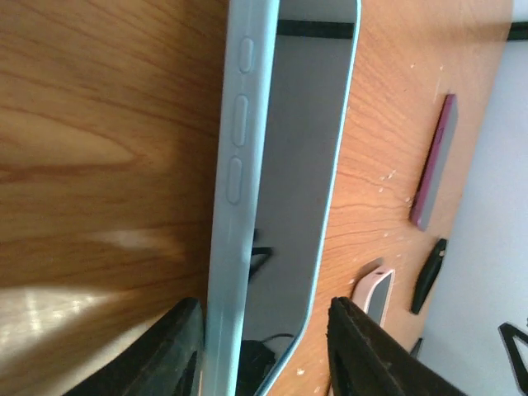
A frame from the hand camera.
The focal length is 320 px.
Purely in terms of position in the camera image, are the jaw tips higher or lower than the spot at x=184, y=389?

higher

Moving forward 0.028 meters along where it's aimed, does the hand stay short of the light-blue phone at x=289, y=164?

yes

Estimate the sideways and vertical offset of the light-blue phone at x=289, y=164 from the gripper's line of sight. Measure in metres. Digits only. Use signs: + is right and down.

0.008, -0.034

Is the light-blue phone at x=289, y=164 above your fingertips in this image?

yes

